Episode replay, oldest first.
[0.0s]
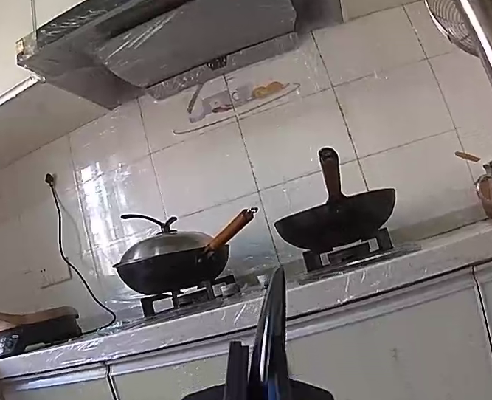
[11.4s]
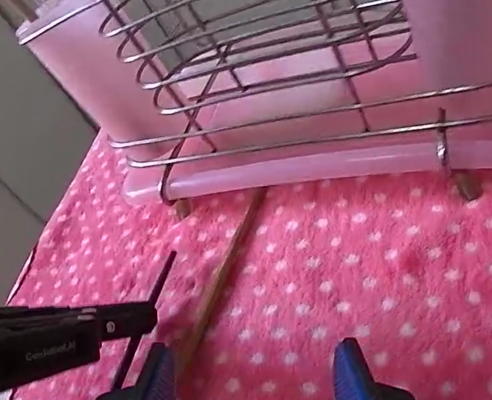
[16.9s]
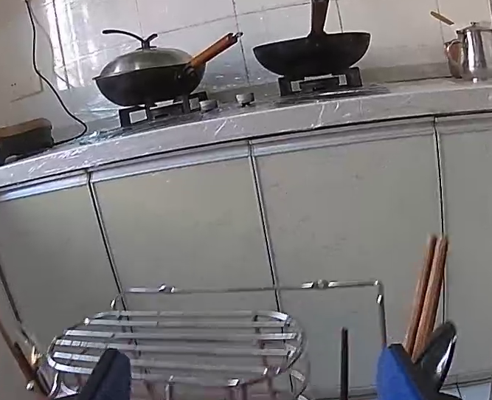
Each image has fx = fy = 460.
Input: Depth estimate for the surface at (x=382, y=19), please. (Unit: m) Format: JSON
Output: {"result_m": 1.34}
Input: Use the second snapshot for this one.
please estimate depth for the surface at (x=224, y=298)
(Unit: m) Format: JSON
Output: {"result_m": 0.25}
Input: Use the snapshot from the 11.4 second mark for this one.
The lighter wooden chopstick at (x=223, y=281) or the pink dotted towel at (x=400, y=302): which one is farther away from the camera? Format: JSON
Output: {"result": "lighter wooden chopstick"}
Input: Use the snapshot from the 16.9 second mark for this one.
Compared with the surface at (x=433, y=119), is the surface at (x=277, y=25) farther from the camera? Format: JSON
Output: {"result": true}
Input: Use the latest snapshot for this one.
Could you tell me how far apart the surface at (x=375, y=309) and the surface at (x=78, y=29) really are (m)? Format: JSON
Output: {"result_m": 1.36}
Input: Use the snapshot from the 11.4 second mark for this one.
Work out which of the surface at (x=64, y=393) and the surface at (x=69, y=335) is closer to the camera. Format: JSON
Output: {"result": "surface at (x=69, y=335)"}
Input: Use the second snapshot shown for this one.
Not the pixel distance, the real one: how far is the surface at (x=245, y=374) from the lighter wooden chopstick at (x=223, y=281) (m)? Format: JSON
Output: {"result_m": 0.06}
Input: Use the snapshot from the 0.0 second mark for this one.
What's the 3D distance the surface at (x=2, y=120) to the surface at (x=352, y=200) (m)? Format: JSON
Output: {"result_m": 1.17}
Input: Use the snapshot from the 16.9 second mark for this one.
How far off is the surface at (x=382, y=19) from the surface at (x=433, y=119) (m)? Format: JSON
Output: {"result_m": 0.63}
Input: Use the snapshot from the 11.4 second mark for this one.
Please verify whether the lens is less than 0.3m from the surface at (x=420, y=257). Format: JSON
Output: {"result": true}
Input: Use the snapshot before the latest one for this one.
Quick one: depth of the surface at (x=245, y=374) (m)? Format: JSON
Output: {"result_m": 0.21}
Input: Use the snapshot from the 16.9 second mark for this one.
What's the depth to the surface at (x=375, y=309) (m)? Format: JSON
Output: {"result_m": 1.01}
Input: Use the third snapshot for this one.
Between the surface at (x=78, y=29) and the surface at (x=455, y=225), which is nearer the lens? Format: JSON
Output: {"result": "surface at (x=455, y=225)"}
